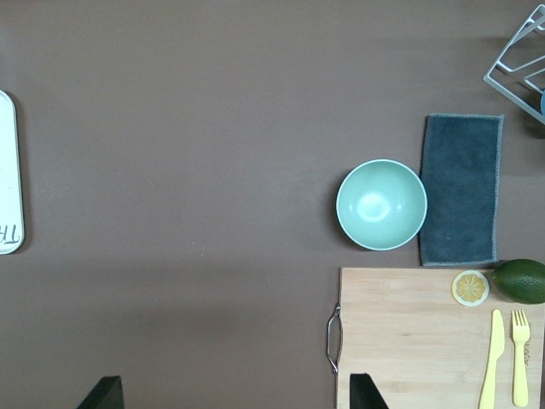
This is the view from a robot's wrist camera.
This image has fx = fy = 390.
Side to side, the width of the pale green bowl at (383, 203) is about 134 millimeters.
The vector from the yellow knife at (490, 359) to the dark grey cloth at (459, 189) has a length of 277 millimeters.
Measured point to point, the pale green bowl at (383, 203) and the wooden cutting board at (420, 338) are 225 millimeters apart.
